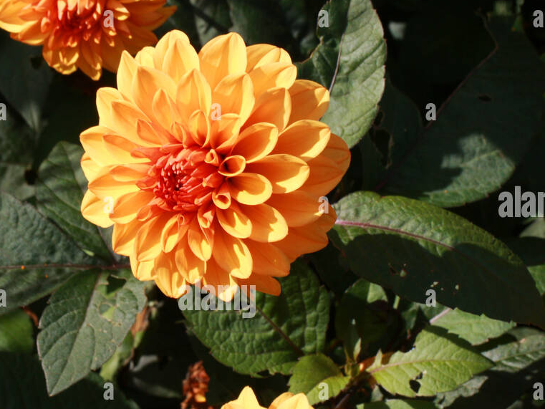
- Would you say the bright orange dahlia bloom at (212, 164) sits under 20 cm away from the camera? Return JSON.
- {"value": false}
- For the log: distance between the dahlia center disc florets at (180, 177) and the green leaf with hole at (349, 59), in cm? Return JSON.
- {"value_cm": 9.2}
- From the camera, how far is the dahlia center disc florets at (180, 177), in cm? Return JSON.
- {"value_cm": 37.3}
